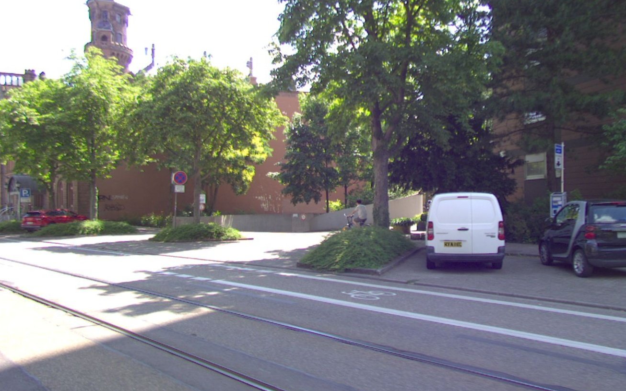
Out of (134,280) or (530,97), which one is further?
(530,97)

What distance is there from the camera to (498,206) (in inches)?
396

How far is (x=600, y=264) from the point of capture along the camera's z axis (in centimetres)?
883

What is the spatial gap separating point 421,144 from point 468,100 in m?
5.52

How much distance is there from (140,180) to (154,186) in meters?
1.22

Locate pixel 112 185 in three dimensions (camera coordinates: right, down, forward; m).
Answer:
(-16.87, -0.82, 42.68)

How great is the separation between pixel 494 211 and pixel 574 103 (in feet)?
28.4

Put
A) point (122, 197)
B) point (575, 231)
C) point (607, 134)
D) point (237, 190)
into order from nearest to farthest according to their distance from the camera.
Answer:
point (575, 231) → point (607, 134) → point (237, 190) → point (122, 197)

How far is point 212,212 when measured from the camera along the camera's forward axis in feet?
129

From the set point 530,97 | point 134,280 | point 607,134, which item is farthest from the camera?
point 530,97

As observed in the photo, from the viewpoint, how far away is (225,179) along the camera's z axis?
38.6 m

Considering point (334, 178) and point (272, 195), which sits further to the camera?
point (272, 195)

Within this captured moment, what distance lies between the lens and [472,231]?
1006 cm

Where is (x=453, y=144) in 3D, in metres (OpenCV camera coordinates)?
(5.11, -1.81, 17.00)

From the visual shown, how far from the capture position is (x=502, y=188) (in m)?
17.4

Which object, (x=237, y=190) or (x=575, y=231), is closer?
(x=575, y=231)

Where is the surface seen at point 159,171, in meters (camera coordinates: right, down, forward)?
(-12.16, -1.88, 39.63)

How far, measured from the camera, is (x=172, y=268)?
12.5m

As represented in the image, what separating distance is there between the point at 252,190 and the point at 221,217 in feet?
26.2

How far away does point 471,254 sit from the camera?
395 inches

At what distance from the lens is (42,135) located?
29503 mm

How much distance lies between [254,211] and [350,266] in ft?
117

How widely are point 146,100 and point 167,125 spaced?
4354 mm
